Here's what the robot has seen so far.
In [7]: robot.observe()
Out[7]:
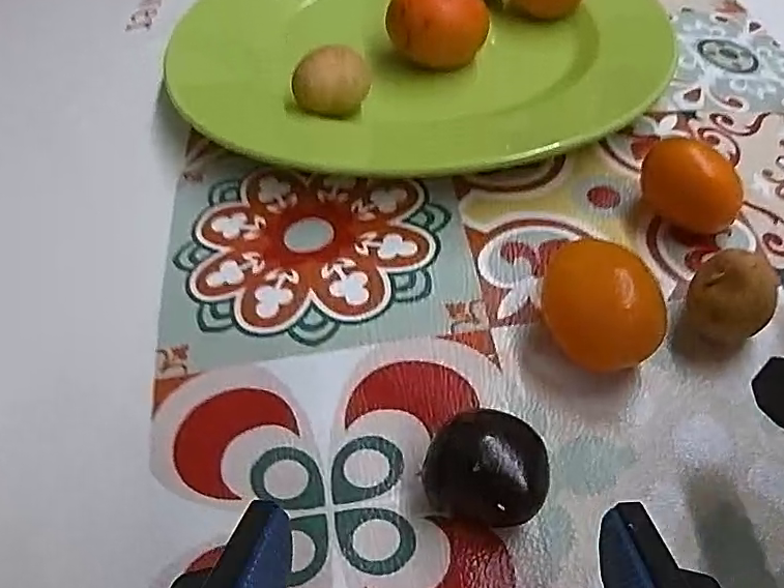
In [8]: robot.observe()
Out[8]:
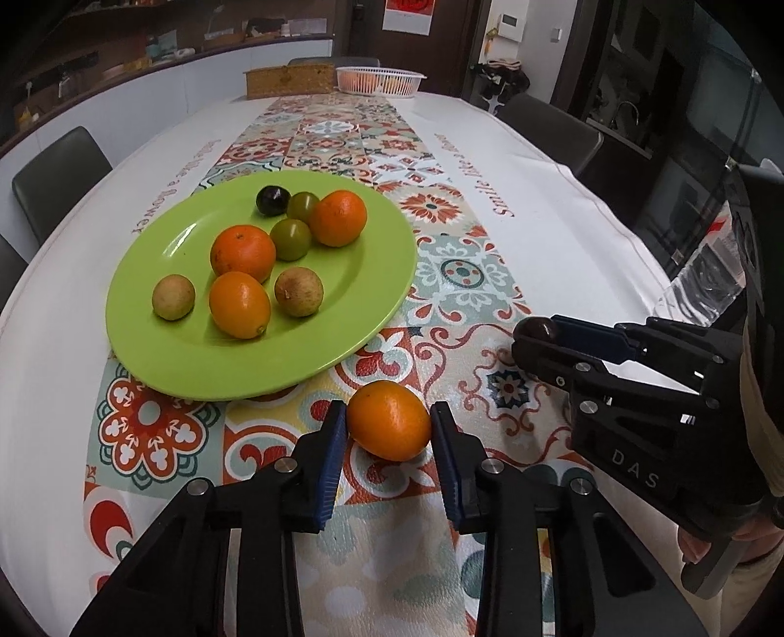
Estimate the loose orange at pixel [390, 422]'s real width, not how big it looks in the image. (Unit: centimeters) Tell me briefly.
It's about 3 cm across.
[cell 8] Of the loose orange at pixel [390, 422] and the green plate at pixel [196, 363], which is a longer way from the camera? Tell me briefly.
The green plate is more distant.
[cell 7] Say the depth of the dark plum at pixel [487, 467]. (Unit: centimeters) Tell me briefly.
About 14 cm.
